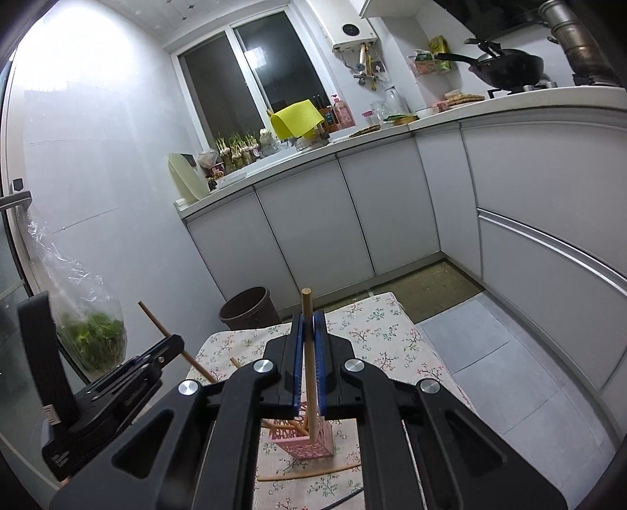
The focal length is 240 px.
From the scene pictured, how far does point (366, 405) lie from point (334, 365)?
0.025 metres

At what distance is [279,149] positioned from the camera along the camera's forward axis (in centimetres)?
149.3

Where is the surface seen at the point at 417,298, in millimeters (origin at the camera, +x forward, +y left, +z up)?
(1035, -497, -181)

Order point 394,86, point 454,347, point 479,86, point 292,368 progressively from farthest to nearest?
point 394,86 → point 479,86 → point 454,347 → point 292,368

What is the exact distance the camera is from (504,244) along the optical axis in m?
0.612

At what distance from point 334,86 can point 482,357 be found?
1746 mm

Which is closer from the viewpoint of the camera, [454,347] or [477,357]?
[477,357]

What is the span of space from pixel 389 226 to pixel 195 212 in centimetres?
92.9

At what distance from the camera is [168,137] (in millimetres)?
1065

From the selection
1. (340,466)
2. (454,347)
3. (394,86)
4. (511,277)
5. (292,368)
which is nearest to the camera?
(292,368)

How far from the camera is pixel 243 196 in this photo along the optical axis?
3.387ft

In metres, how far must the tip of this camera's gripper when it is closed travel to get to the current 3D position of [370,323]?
0.482

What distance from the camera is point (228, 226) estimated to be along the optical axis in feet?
3.541

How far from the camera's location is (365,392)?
6.6 cm

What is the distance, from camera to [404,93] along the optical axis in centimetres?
118.5

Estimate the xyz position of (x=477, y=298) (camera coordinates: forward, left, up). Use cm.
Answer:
(84.6, -72.2, -16.6)

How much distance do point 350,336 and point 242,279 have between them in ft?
2.499

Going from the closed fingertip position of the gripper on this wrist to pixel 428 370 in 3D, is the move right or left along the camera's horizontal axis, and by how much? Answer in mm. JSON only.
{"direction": "right", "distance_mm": 223}

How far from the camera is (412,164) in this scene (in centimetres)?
99.8

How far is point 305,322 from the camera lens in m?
0.116

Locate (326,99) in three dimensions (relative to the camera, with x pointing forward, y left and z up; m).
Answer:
(1.442, -0.115, 1.136)

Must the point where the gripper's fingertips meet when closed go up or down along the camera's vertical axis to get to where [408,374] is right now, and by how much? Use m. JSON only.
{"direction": "down", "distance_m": 0.183}

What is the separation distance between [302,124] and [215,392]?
51.39 inches

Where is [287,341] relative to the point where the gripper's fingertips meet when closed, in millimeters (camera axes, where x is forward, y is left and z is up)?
(-32, 11, 2)

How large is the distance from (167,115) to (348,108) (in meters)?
1.163

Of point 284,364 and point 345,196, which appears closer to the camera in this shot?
point 284,364

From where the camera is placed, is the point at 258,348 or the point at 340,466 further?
the point at 258,348
